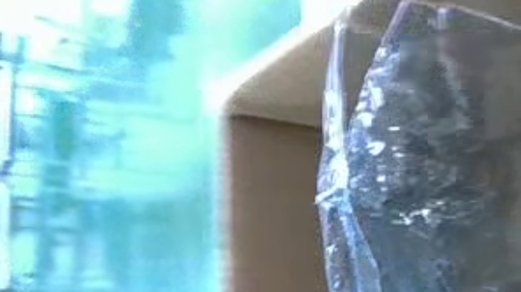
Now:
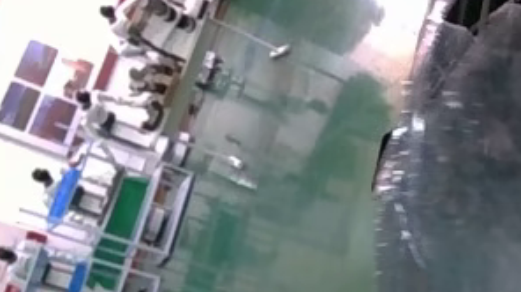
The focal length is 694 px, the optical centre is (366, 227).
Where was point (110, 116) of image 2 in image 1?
out of view
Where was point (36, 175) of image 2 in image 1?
out of view
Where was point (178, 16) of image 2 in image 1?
out of view
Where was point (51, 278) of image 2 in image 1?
out of view
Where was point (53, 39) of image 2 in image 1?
out of view
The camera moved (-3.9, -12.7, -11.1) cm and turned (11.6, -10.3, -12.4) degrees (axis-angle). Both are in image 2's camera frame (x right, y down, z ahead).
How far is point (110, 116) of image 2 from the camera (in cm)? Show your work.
Match in image 1: out of view, so can't triangulate
Depth ≈ 636.2 cm
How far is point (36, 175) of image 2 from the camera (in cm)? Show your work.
Match in image 1: out of view, so can't triangulate
Depth ≈ 620.7 cm
